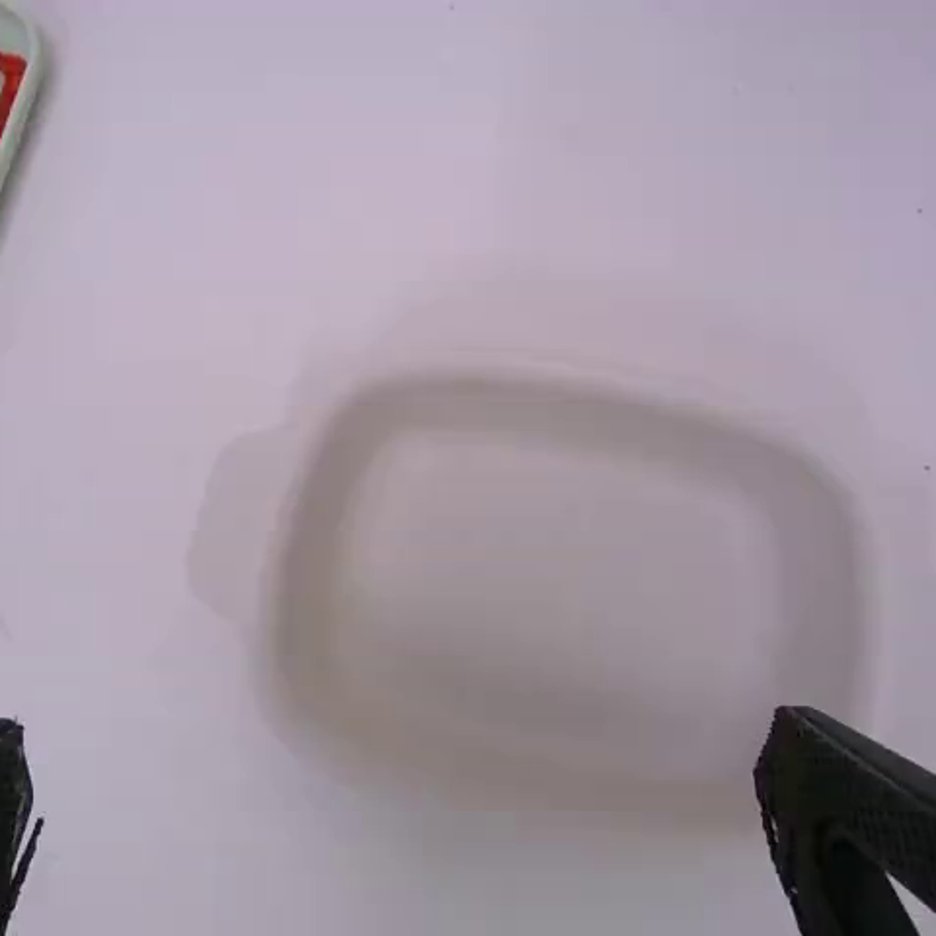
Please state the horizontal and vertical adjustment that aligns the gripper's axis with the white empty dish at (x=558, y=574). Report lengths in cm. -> 5.7 right; 7.7 down
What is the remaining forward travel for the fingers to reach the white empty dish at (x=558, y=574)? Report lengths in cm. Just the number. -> 16.0
